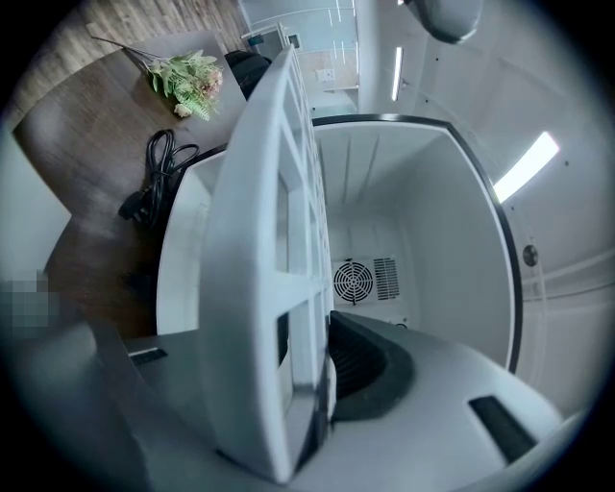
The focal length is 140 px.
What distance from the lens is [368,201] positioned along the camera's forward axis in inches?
11.65

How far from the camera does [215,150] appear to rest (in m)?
0.179

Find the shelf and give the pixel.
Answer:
[260, 270]

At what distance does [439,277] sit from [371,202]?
19.9 cm

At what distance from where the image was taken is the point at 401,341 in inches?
1.89

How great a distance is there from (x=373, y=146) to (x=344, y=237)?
187mm

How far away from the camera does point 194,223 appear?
0.623 ft

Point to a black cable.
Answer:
(155, 184)

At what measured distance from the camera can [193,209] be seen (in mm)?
188

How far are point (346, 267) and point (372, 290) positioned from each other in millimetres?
73

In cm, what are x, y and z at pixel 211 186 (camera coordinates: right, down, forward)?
(-16.7, -9.5, 21.1)

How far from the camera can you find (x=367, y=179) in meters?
0.235

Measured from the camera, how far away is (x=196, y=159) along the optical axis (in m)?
0.182

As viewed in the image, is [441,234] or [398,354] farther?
[441,234]

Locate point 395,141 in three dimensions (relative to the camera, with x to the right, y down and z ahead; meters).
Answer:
(0.122, -0.144, 0.164)

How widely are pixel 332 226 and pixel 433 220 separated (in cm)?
19.9

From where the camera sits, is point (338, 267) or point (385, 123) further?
point (338, 267)

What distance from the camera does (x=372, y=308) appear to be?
268mm

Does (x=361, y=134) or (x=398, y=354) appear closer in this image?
(x=398, y=354)
